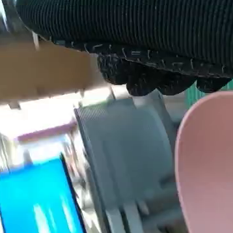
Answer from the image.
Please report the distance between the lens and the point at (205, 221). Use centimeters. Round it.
The camera is 18 cm from the point at (205, 221).
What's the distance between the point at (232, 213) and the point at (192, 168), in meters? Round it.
0.04 m
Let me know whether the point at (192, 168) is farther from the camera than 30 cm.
No.
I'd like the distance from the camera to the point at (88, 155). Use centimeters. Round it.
Around 85 cm.
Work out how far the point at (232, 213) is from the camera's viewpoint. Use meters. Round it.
About 0.17 m from the camera.
